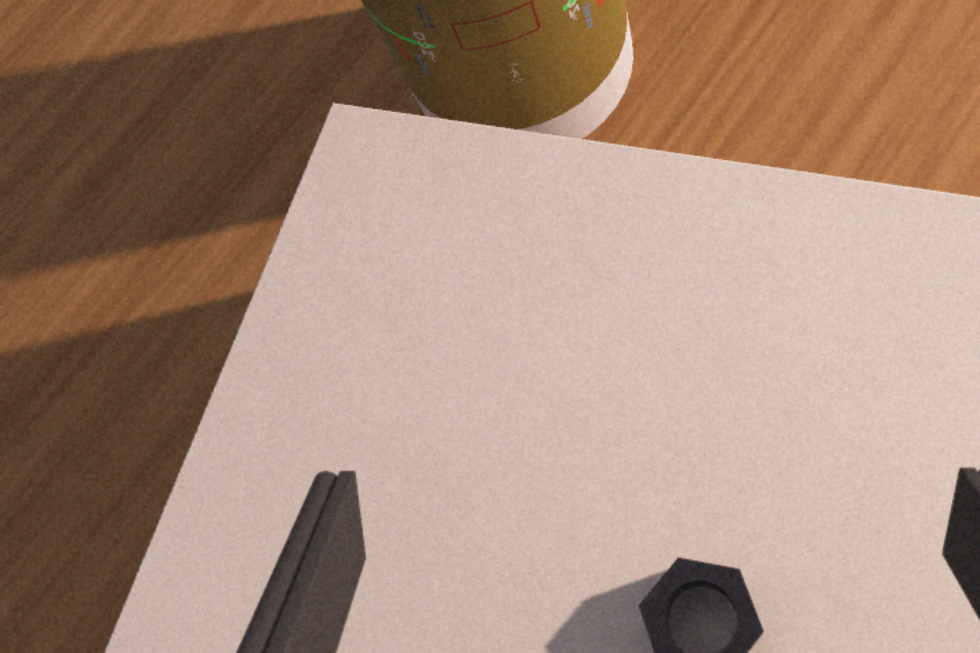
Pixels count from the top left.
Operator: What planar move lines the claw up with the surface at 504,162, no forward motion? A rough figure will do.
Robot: Left by 2cm / up by 2cm.
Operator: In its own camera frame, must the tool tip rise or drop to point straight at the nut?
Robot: Down.
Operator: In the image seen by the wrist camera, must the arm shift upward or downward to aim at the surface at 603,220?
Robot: Up.
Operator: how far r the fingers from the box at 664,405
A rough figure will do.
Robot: 5cm.
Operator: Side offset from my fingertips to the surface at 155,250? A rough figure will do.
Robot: Left by 13cm.
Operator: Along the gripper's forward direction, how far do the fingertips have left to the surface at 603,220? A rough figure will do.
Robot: 7cm.
